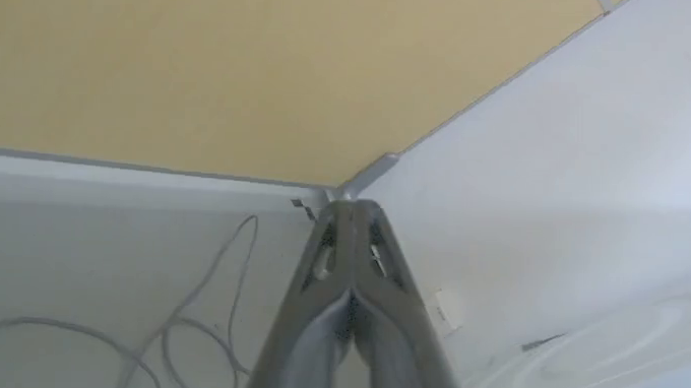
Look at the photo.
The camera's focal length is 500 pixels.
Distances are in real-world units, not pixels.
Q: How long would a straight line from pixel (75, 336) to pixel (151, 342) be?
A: 110 millimeters
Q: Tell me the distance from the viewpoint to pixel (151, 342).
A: 763 millimeters
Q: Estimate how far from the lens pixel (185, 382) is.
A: 762 millimeters
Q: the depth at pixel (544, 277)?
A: 1022 millimeters
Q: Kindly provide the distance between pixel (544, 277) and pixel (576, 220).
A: 136 millimeters
